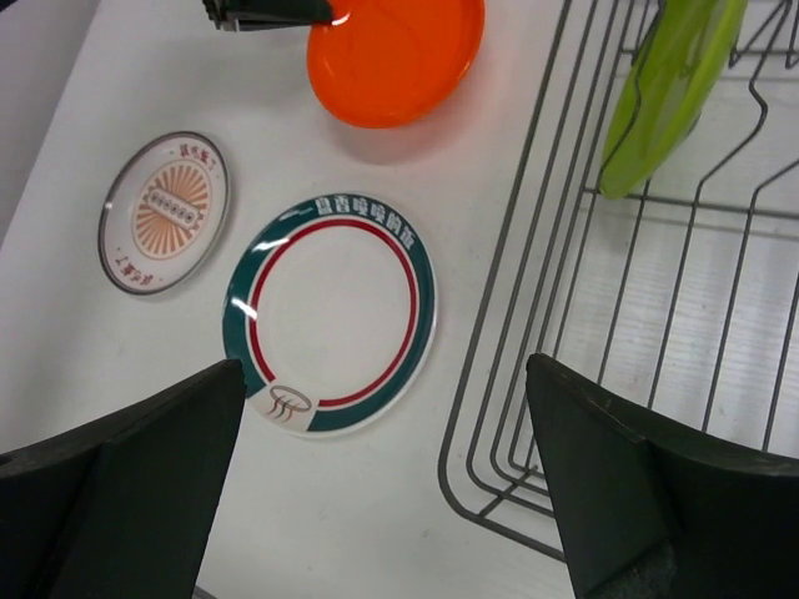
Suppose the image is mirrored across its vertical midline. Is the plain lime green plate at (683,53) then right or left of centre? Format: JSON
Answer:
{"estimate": "left"}
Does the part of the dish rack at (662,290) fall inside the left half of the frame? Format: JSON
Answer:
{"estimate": "no"}
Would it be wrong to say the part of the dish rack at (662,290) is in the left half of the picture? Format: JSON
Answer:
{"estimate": "yes"}
